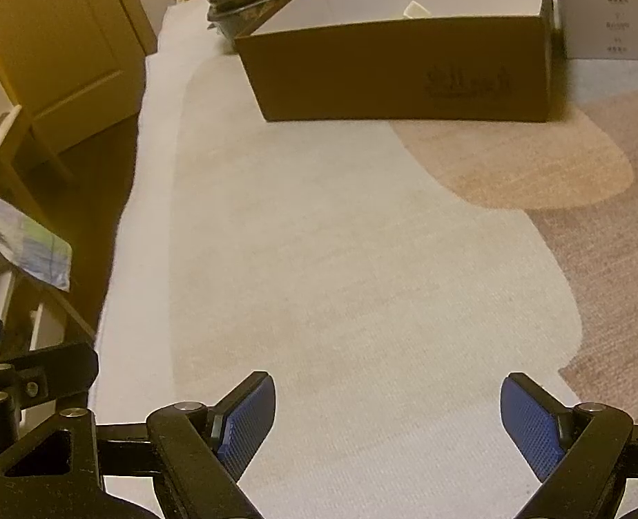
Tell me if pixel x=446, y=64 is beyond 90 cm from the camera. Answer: nope
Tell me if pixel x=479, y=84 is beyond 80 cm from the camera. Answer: nope
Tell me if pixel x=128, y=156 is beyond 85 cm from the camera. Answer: yep
